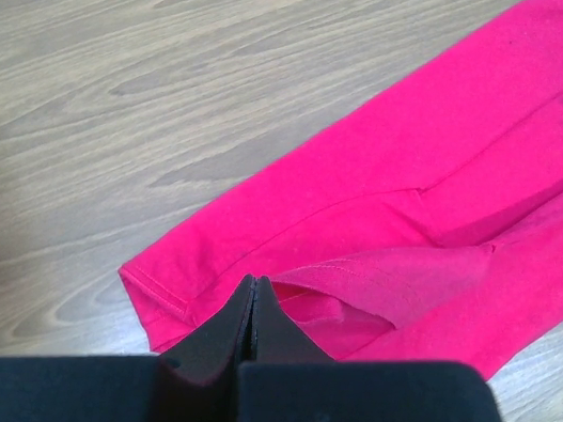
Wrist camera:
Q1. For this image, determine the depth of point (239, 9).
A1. ~15.5 in

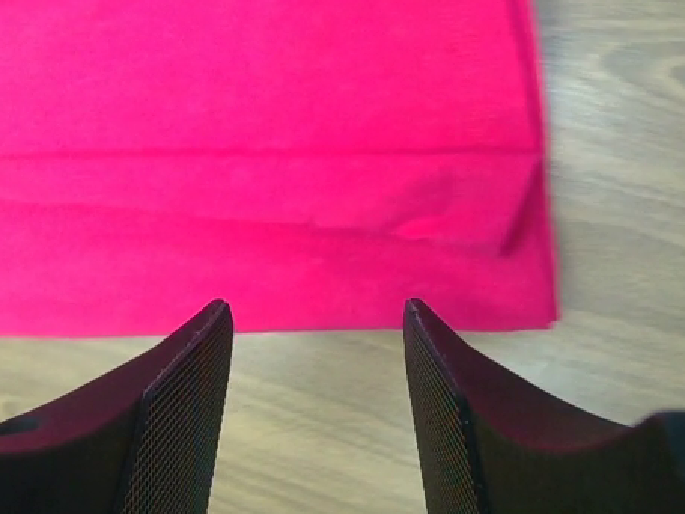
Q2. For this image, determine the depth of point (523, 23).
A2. ~8.2 in

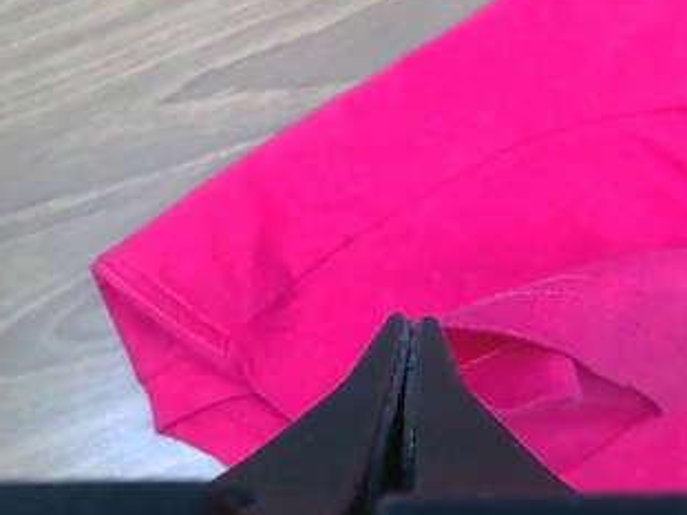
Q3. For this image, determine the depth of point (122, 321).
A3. ~13.7 in

